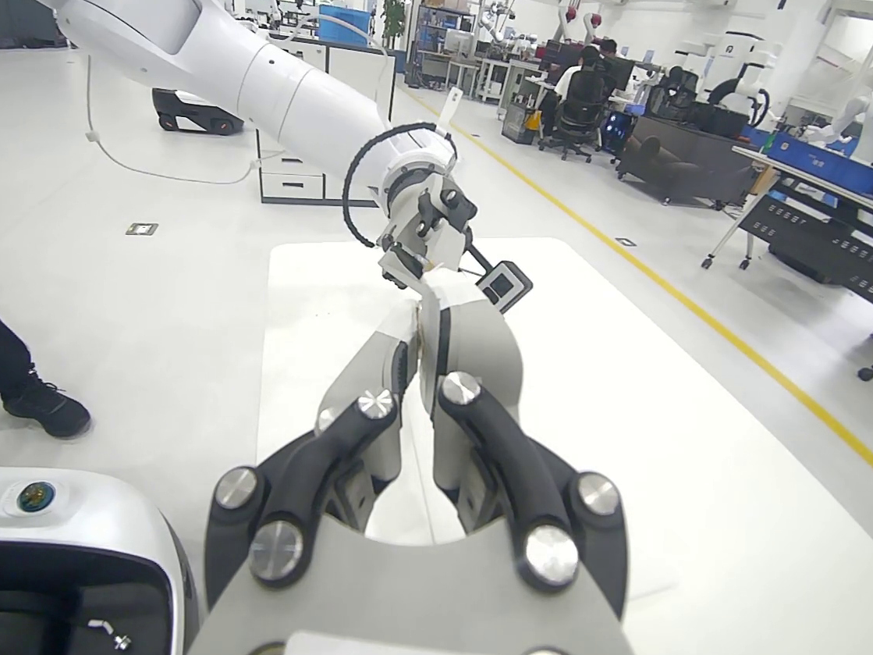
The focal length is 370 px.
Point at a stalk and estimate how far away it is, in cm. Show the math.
Location: (502, 283)
Endpoints: (491, 269), (519, 300)
Size in pixels = √((519 − 491)² + (300 − 269)²) = 42 px
True size ≈ 3.7 cm
Distance from the camera = focal length × true size / size in pixels = 370 × 3.7 / 42 = 32.6 cm
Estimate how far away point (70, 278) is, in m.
1.652
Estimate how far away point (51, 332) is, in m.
1.399
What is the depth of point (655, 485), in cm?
36.4
